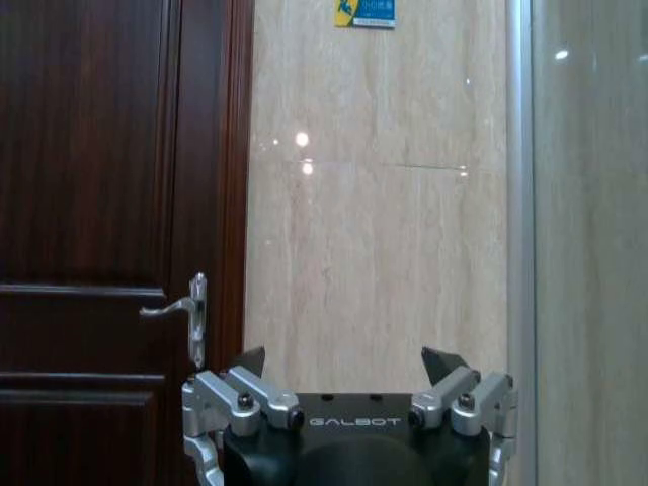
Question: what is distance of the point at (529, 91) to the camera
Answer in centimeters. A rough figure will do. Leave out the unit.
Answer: 62

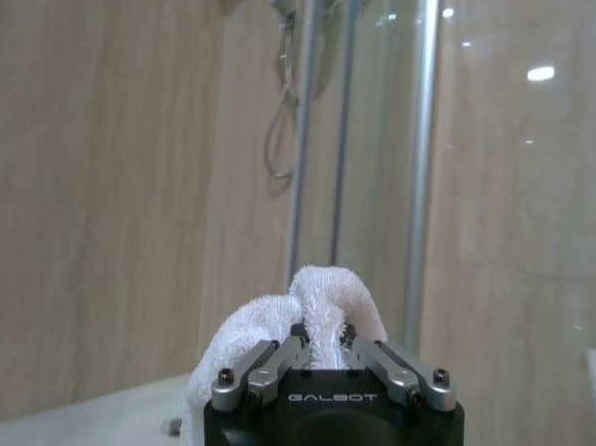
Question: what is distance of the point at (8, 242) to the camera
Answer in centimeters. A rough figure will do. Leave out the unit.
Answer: 83

